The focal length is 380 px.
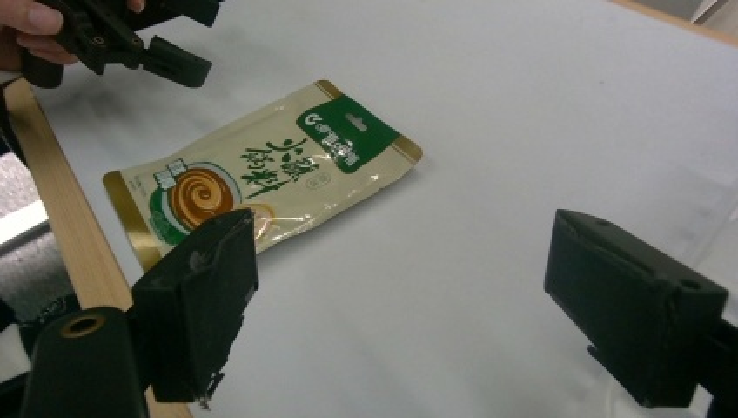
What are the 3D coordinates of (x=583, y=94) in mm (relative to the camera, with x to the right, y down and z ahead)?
(176, -93, 306)

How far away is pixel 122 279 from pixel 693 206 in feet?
1.183

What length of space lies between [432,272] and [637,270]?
15.6 cm

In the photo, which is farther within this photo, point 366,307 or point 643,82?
point 643,82

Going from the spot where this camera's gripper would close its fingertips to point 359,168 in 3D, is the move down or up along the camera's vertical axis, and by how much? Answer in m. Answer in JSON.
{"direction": "up", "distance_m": 0.034}

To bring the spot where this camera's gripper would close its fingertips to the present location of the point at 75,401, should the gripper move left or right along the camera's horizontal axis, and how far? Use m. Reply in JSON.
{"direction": "left", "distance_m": 0.046}

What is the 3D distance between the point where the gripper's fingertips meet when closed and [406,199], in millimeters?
140

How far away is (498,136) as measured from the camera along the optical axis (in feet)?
0.926

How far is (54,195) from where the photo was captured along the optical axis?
268mm

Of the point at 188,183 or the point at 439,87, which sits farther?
the point at 439,87

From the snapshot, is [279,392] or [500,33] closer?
[279,392]

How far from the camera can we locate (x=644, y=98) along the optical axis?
0.302m

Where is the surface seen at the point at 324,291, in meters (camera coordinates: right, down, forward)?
(-0.025, 0.047, 0.216)

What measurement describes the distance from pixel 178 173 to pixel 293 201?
0.084m

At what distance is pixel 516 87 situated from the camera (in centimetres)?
31.4

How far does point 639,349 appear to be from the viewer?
0.225 ft

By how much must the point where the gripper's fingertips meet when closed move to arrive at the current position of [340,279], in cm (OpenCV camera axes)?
(-2.5, 3.5, 10.8)

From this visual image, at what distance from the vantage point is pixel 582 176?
0.259 m

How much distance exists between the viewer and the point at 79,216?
255 millimetres

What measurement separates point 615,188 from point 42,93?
0.464 m

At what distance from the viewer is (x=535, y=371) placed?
189mm

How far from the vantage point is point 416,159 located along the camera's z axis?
0.250 meters

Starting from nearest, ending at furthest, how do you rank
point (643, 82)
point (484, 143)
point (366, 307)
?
point (366, 307) < point (484, 143) < point (643, 82)

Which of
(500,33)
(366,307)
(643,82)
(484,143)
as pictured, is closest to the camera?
(366,307)

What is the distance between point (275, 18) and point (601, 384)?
409 millimetres

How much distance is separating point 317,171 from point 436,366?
0.464 feet

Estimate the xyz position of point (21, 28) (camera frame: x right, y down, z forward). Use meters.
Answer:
(-0.206, -0.107, 0.224)
